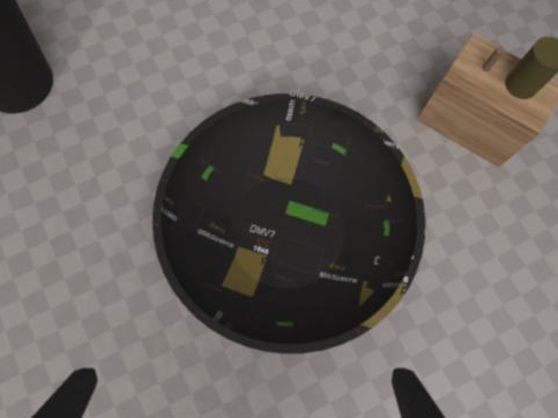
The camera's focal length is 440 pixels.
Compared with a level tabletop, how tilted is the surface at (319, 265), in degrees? 0°.
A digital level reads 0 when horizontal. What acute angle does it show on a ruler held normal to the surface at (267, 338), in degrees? 25°.
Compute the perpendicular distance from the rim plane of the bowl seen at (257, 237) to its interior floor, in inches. 1.5 inches.
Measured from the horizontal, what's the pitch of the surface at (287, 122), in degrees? 52°.
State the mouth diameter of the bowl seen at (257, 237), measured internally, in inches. 5.8 inches.
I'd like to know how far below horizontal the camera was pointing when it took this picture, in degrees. 71°.
